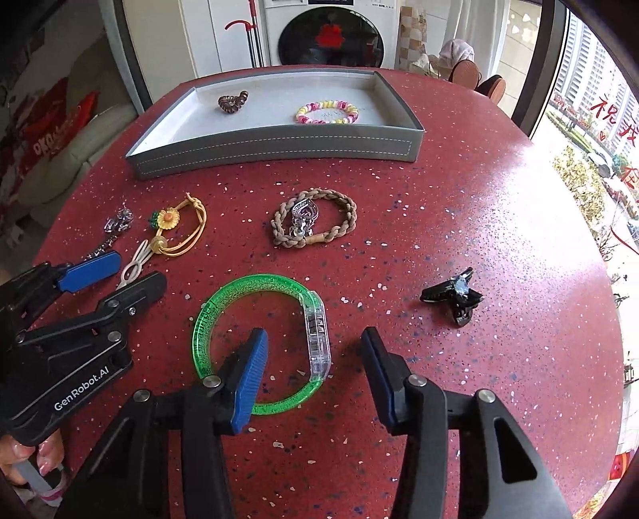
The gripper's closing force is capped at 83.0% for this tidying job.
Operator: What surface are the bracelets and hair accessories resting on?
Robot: Most of them rest on a dark red speckled tabletop, and a couple are in a tray on it.
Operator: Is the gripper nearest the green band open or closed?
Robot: The gripper is open, with its two jaws spread apart.
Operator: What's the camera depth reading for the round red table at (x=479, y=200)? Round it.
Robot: Looks like 18 cm.
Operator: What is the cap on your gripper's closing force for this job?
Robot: The closing force is capped at 83.0%.
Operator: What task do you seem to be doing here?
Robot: I seem to be picking up bracelets and hair accessories and sorting them into the tray.
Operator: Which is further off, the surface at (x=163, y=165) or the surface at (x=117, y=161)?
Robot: That would be the surface at (x=117, y=161).
